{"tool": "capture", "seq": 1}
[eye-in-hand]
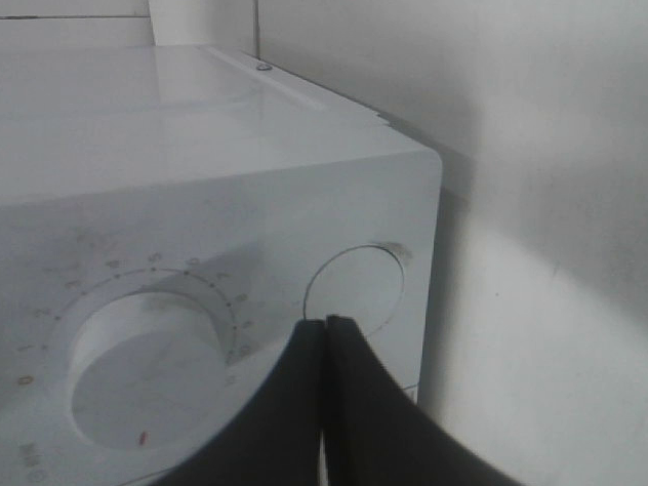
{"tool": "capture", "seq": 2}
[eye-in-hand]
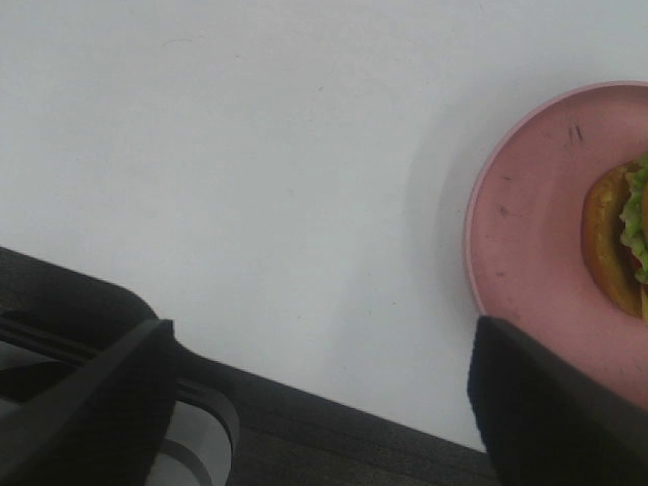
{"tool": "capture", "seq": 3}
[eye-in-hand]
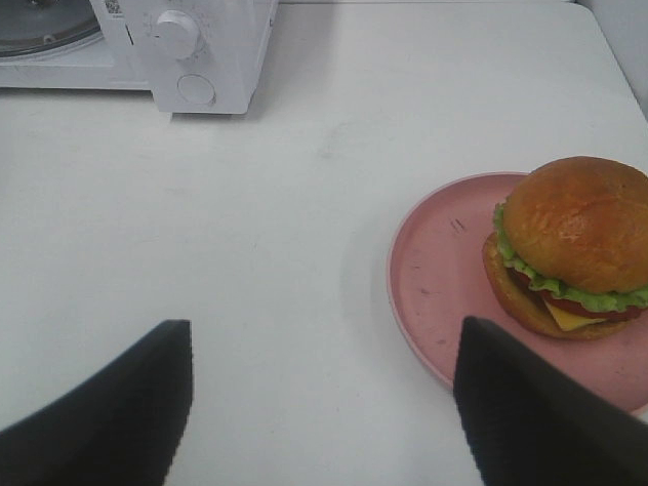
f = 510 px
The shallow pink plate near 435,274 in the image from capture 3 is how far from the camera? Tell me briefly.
Around 390 mm.
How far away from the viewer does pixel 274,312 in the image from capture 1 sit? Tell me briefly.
About 155 mm.
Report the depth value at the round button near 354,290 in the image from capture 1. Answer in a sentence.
The depth is 165 mm.
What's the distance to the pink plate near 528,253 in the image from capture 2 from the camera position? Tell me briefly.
312 mm.
